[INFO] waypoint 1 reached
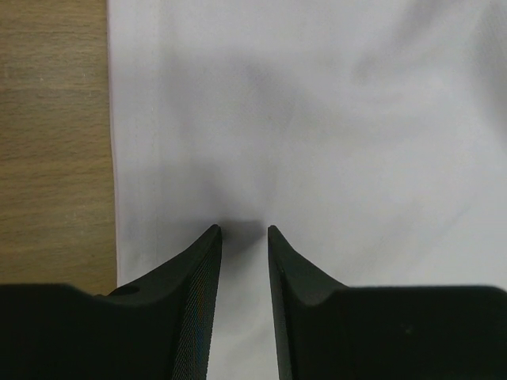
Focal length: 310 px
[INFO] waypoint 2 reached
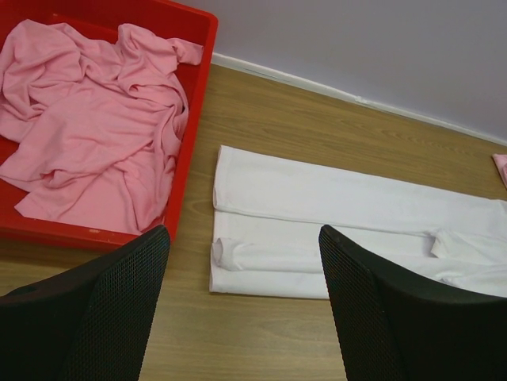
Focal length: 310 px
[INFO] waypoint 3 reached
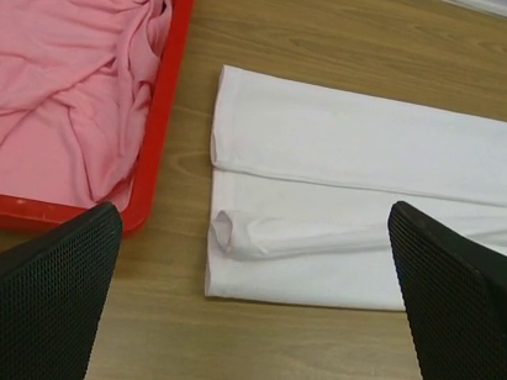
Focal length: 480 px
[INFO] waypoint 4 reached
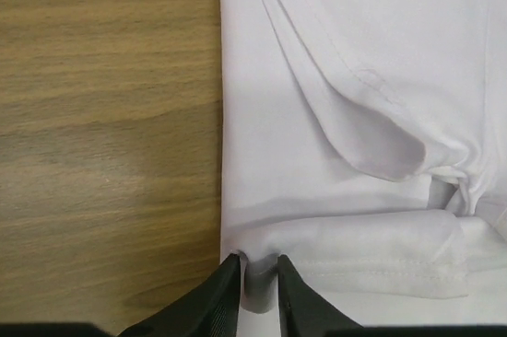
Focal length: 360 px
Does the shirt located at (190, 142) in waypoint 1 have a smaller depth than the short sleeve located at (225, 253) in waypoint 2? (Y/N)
Y
